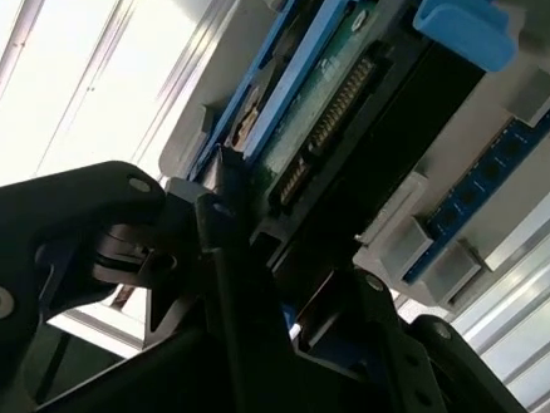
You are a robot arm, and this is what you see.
How far does the surface at (273, 107) lie from the point of view of this shot?
Answer: 155 mm.
How far does the surface at (176, 206) lie from the point of view of this shot?
Answer: 116 mm.
How far does the surface at (271, 163) lie from the point of view of this shot?
Answer: 133 mm.
